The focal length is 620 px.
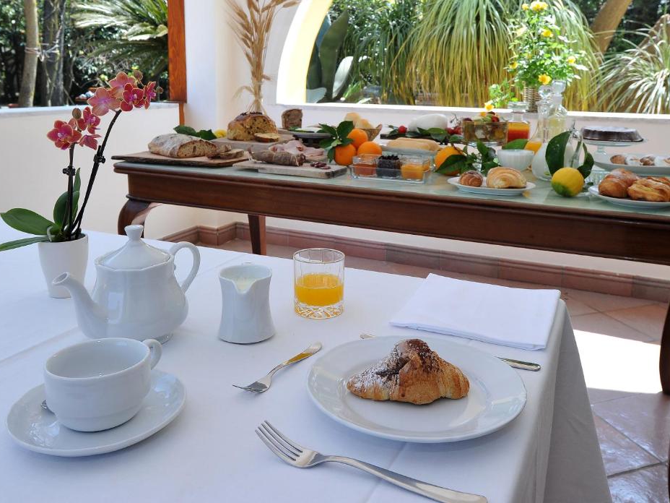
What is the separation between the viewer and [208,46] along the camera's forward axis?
3.61 m

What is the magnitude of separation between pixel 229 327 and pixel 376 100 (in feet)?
11.9

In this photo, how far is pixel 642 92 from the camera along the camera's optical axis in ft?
12.2

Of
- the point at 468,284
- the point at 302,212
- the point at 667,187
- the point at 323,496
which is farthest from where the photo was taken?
the point at 302,212

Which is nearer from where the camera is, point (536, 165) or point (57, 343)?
point (57, 343)

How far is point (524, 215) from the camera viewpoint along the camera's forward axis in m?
1.51

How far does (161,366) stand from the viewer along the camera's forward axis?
81cm

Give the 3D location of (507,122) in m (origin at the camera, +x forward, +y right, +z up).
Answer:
(2.06, 0.57, 0.43)

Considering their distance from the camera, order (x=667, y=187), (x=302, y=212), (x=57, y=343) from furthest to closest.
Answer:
(x=302, y=212)
(x=667, y=187)
(x=57, y=343)

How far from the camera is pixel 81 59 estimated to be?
4.86m

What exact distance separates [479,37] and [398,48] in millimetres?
671

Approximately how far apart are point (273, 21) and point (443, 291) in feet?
9.90

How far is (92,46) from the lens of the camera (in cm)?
481

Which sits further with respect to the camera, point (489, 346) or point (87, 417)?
point (489, 346)

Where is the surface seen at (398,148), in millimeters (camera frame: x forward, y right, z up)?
(2006, 203, 331)

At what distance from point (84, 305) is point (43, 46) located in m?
4.47

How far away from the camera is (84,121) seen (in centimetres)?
93

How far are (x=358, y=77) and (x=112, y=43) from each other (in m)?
1.81

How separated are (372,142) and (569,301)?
166 cm

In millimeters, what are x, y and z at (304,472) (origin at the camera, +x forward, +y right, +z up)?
(600, -30, -213)

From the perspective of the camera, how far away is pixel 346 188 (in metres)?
1.71

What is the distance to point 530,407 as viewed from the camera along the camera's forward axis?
0.73 m

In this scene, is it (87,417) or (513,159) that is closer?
(87,417)
